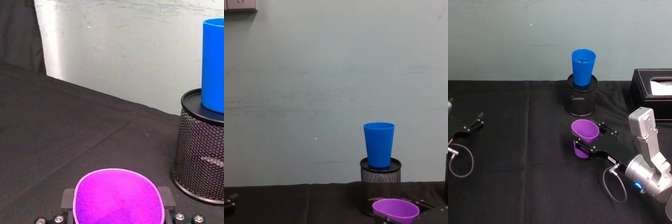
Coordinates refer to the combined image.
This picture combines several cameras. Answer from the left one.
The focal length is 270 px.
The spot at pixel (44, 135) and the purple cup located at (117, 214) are 10.1 inches apart.
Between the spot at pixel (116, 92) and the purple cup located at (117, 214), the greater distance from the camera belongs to the spot at pixel (116, 92).
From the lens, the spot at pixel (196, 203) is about 11.1 inches away.
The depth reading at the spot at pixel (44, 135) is 15.8 inches.
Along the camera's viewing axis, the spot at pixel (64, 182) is 12.1 inches out.
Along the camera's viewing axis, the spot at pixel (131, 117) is 17.8 inches out.
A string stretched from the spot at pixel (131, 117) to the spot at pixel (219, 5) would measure 15.1 inches.
